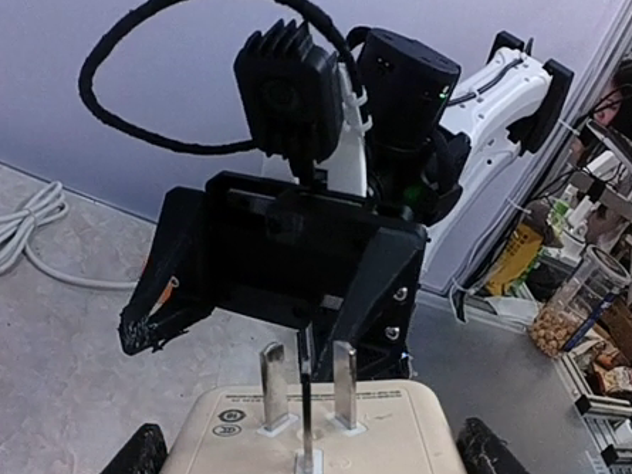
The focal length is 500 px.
* **closer: pixel 391,385 or pixel 594,200:** Pixel 391,385
* **closer: pixel 206,33 or pixel 394,149:** Pixel 394,149
* **closer: pixel 347,227 or pixel 212,138:** Pixel 347,227
* **depth to pixel 578,183:** 76 centimeters
